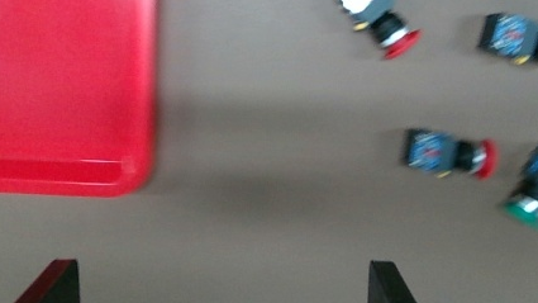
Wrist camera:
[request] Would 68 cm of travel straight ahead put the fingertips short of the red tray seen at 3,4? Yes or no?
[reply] No.
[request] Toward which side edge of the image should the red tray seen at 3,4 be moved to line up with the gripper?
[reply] Right.
